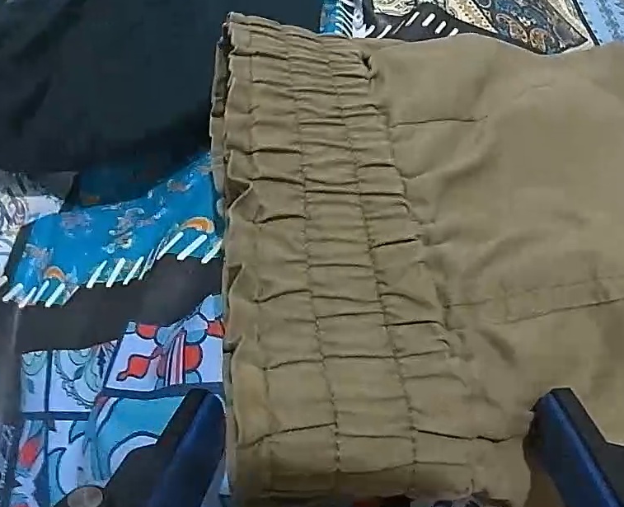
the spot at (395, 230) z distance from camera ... 0.130 m
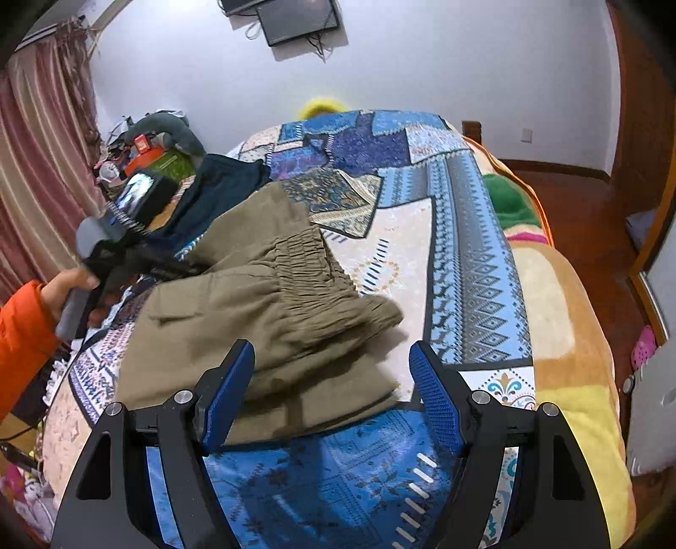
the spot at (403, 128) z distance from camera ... 0.520 m
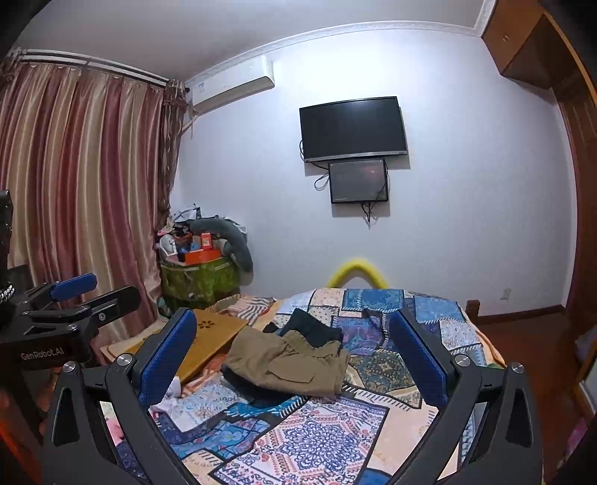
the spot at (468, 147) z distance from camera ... 1.157 m
